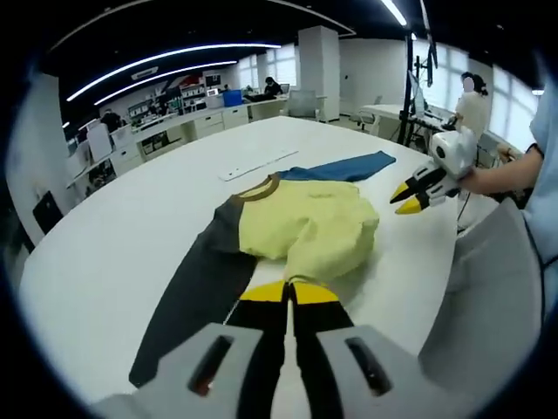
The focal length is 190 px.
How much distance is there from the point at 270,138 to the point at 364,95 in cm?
443.2

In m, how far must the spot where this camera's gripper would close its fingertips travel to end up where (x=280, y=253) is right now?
0.163

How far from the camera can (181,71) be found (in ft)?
13.577

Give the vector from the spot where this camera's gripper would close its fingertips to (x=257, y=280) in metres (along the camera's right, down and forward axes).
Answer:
(-0.043, 0.063, 0.138)

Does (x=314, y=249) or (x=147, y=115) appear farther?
(x=147, y=115)

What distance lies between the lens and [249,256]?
0.291 meters

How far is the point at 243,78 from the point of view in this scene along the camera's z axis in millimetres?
5498

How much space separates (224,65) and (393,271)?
7.671 metres

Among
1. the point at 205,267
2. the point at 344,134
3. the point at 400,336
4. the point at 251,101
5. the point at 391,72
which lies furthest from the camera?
the point at 391,72

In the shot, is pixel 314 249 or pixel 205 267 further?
pixel 205 267

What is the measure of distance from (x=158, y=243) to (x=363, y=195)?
0.482 metres

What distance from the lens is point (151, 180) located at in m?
0.560

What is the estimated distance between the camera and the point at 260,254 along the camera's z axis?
11.36 inches

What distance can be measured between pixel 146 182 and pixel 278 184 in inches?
20.81

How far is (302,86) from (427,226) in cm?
457.0

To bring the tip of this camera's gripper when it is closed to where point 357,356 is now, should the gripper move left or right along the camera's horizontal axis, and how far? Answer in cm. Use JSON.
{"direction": "right", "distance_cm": 3.0}

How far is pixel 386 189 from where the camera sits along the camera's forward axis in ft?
1.407

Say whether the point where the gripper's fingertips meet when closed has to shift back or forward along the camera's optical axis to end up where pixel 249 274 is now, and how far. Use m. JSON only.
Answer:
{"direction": "forward", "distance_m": 0.143}

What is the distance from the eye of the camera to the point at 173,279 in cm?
24.9

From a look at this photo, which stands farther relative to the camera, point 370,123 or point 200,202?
point 370,123

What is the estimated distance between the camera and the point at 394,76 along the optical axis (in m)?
3.005

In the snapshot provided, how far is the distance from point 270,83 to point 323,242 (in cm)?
424.8

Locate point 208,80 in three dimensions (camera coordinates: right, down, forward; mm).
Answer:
(-2145, -3419, 3841)

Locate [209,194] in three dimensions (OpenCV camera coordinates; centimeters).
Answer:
(-20.3, -3.1, 45.2)

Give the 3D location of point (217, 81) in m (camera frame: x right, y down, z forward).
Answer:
(-1.937, -3.449, 3.993)

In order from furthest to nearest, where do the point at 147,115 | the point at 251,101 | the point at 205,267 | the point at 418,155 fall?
the point at 147,115 → the point at 251,101 → the point at 418,155 → the point at 205,267

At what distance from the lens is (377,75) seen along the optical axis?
3.266 meters
